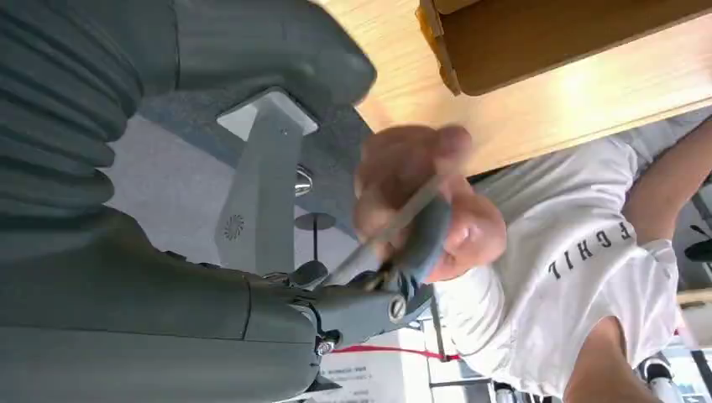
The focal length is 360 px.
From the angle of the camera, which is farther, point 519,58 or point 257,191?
point 257,191

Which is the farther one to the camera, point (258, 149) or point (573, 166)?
point (258, 149)

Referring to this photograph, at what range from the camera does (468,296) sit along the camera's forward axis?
0.569 meters

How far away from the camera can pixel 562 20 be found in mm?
180

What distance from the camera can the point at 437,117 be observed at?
41.3 centimetres

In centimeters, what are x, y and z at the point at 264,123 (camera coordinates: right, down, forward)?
(-34.4, -29.7, 134.6)

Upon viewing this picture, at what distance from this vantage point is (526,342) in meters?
0.609

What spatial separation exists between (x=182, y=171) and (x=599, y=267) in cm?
177.3

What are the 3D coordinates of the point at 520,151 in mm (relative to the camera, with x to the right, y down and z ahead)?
(217, -70, 481)

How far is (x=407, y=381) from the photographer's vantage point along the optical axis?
14.385 ft

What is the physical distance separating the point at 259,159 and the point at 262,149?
0.132 feet

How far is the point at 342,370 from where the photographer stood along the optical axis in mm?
4248

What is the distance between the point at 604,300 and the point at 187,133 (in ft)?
5.089

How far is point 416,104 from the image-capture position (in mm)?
393

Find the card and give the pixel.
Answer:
(395,226)

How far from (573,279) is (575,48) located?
1.920 feet

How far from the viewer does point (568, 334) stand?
0.611 m
